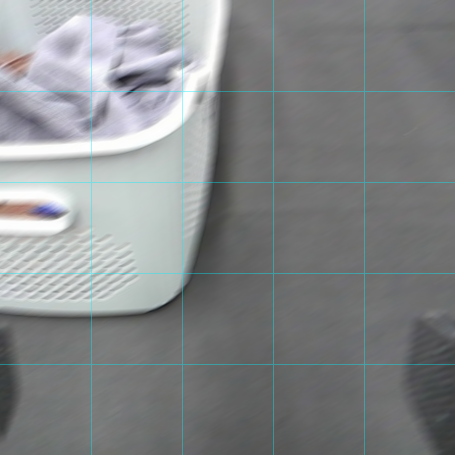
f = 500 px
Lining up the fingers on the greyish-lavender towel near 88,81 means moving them 104mm to the left and 30mm up.
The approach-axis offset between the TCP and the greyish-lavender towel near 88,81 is 376mm.
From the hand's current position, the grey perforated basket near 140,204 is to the left.
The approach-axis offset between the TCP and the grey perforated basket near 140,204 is 179mm.
